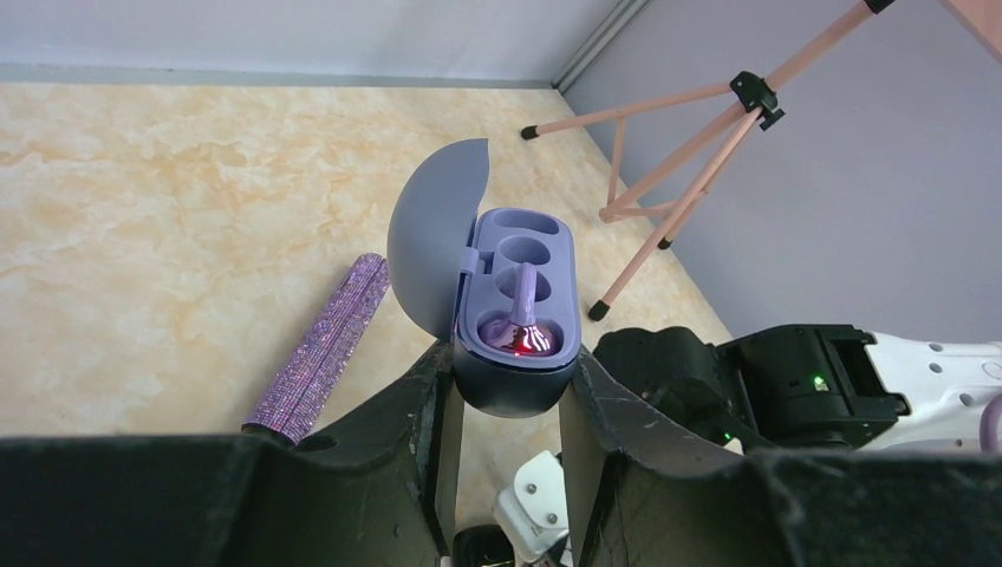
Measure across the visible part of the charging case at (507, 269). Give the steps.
Physical size ≈ 4.5 cm
Endpoints: (423, 327), (567, 229)
Size in the image = √((567 - 423)² + (327 - 229)²) = 174 px
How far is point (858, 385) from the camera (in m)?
0.312
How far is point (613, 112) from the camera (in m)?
0.686
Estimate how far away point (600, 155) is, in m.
0.915
